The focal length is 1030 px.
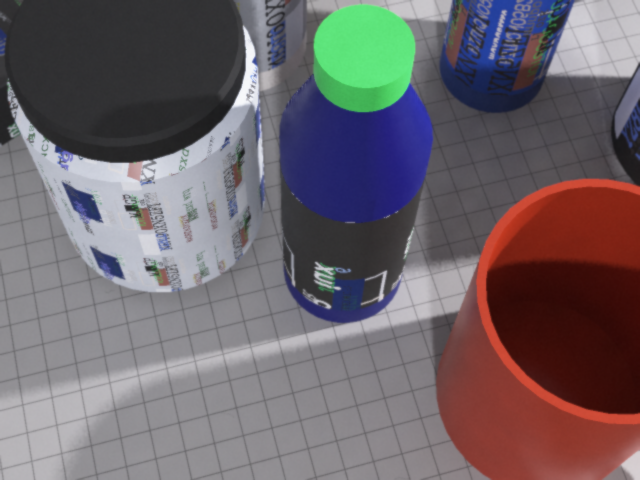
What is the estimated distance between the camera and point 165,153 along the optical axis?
1.135 ft

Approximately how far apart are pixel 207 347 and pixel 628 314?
17.4 cm

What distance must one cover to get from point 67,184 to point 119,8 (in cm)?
6.4

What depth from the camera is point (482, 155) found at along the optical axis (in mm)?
479

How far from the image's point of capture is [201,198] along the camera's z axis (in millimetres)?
377

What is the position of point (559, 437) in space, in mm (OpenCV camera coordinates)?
(79, 65, 338)

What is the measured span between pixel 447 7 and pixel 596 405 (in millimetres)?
211

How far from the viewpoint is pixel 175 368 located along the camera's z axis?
43.2cm

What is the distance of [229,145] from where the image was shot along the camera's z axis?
36.3 centimetres

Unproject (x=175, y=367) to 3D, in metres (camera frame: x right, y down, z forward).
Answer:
(-0.061, 0.054, 0.432)

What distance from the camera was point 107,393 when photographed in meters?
0.427

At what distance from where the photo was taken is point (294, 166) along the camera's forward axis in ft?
1.121

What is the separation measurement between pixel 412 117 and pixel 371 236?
0.174ft

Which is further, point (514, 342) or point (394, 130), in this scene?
point (514, 342)

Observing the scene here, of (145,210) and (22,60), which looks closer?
(22,60)

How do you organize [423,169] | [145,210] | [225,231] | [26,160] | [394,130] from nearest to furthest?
[394,130], [423,169], [145,210], [225,231], [26,160]

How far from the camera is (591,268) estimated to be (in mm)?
405

